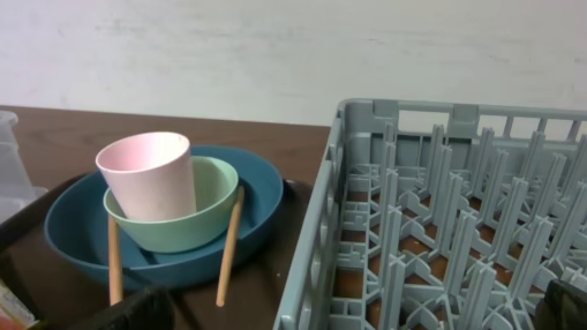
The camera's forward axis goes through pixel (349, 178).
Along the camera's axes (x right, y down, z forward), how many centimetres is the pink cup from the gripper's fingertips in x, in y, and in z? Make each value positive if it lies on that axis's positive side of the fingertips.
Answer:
-17.1, -1.5, 22.0
